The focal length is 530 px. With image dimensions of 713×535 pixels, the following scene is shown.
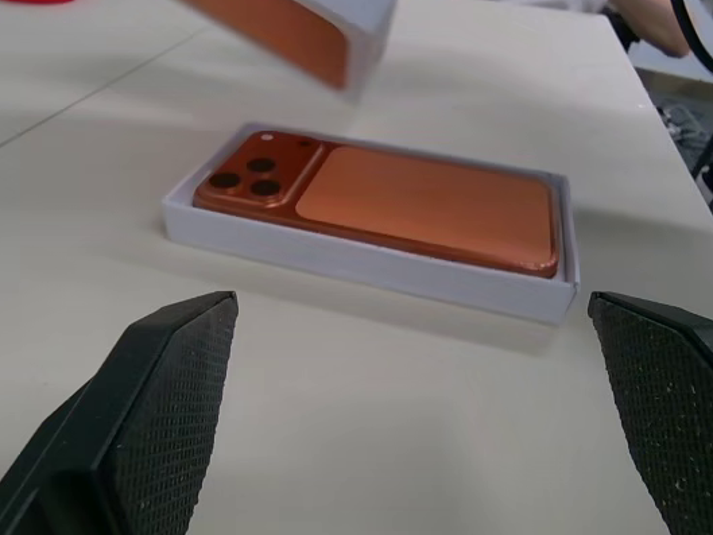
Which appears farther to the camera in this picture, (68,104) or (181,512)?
(68,104)

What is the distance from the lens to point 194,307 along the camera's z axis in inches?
3.41

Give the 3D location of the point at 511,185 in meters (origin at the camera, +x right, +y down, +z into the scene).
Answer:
(0.075, -0.040, 0.252)

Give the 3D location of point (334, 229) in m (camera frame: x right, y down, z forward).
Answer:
(-0.009, -0.016, 0.217)

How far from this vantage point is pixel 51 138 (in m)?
0.30

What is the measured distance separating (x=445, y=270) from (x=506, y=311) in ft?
0.10

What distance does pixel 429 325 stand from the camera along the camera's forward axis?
202 mm

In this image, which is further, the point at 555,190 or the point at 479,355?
the point at 555,190

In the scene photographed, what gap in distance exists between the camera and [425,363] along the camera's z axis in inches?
7.37

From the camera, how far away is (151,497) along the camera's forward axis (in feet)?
0.21

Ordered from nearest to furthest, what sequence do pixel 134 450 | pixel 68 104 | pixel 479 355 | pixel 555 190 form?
pixel 134 450, pixel 479 355, pixel 555 190, pixel 68 104

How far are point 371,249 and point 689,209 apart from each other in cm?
19.6

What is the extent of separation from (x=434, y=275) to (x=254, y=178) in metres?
0.09

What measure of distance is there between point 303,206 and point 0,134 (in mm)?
202

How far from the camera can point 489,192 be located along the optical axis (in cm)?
24.5

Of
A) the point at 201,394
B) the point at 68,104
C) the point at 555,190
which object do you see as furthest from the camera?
the point at 68,104

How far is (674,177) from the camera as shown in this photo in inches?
12.36

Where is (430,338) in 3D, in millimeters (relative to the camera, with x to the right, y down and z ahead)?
(28, 26, 197)

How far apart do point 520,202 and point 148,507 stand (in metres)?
0.21

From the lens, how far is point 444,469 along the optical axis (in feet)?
0.50

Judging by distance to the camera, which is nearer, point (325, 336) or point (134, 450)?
point (134, 450)

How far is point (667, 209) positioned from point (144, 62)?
0.37 meters

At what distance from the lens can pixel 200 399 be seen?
82mm
